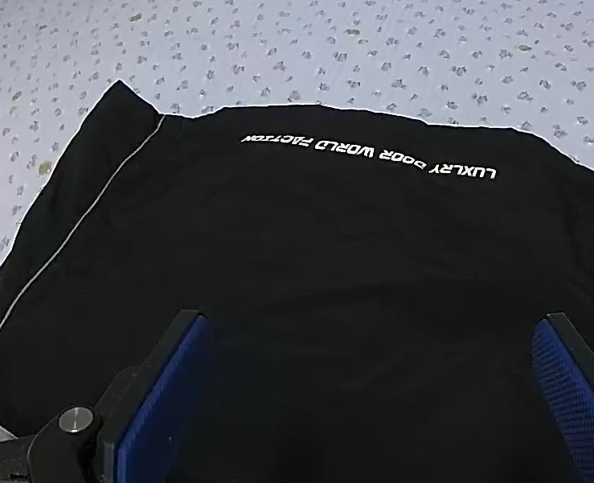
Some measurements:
I'm trying to tell which is farther from the camera, pixel (588, 18) or pixel (195, 449).
Pixel (588, 18)
Given pixel (149, 187) and pixel (398, 227), return the one closer to the camera.
Pixel (398, 227)
How far is pixel (195, 449) from pixel (398, 227)?
About 199mm
i need the depth for pixel (443, 107)
About 427mm
